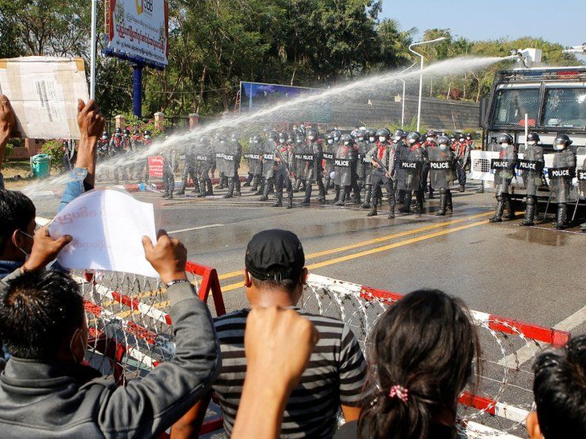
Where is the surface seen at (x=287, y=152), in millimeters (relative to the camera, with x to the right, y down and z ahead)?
(-141, -1789, 16599)

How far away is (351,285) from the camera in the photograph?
3682 mm

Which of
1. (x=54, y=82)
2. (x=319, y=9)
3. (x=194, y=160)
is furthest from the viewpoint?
(x=319, y=9)

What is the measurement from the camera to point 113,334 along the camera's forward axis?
3500 millimetres

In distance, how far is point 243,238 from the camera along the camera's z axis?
1042 cm

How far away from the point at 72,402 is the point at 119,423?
135 mm

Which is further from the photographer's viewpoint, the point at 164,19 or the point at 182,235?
the point at 164,19

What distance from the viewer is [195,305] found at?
1690mm

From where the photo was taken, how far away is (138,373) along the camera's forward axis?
10.6ft

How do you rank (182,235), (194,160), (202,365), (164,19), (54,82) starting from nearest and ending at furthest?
(202,365) → (54,82) → (182,235) → (194,160) → (164,19)

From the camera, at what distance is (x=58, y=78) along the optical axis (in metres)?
2.79

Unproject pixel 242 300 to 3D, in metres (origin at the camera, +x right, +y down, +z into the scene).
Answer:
(-0.55, 0.87, 6.66)

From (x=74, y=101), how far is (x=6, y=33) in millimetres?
28710

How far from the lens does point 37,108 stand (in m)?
2.86

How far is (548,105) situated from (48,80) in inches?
468

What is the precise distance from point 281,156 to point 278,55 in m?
27.7

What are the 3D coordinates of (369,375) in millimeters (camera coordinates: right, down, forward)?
(217, 445, 1786)

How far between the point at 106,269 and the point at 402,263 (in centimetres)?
722

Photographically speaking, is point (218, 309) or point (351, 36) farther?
point (351, 36)

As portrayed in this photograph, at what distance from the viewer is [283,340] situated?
4.26ft

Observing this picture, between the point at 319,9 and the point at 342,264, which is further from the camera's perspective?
the point at 319,9

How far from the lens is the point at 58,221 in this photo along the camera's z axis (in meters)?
2.00

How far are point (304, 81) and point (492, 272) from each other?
120ft
